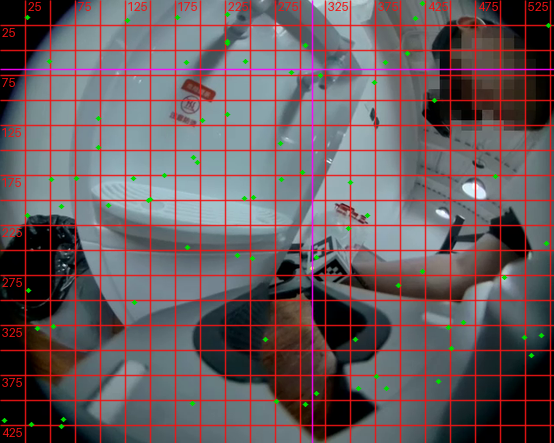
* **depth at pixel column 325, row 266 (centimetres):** 20.8
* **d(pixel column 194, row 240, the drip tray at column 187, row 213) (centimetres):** 3.2
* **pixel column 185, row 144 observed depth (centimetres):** 10.0
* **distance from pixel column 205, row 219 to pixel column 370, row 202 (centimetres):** 180.4
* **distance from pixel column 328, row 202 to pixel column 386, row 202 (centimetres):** 178.7
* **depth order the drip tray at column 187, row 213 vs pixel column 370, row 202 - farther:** pixel column 370, row 202
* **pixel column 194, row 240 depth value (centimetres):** 11.4
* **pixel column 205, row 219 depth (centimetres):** 10.2
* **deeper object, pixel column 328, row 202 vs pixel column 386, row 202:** pixel column 386, row 202
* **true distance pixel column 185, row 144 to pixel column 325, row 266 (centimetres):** 25.2
